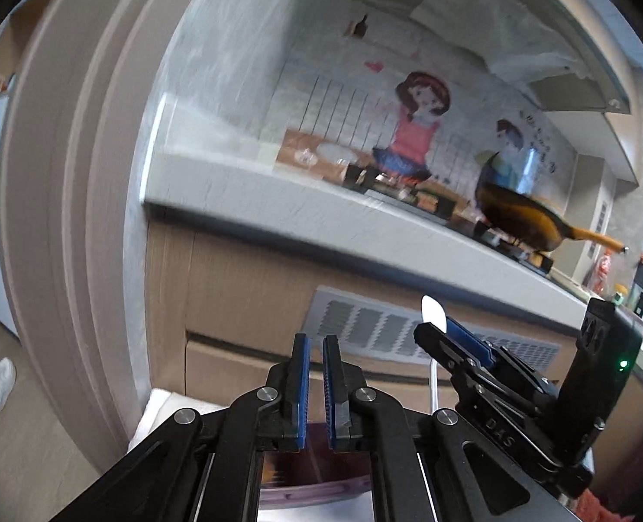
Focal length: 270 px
Let me know whether the surface at (322, 110) is farther from the camera than 40 cm.
a: Yes
b: No
Answer:
a: Yes
Please report the distance between the lens and the surface at (337, 112).
a: 71 cm
b: 39 cm
Answer:
a: 71 cm
Where along the depth axis is the surface at (486, 302), counting from the camera?
a: 56 cm
b: 32 cm
Answer:
b: 32 cm
what's the real distance the surface at (466, 140) to the surface at (365, 261)
a: 53 cm
b: 25 cm
c: 37 cm
d: 78 cm
Answer:
d: 78 cm
Can you tell how far the surface at (466, 140) is from the camera?
a: 130 cm
b: 76 cm
c: 44 cm
Answer:
b: 76 cm
Camera distance of the surface at (495, 463)? (in centimetres) A rough figure will do.
Answer:
5 cm
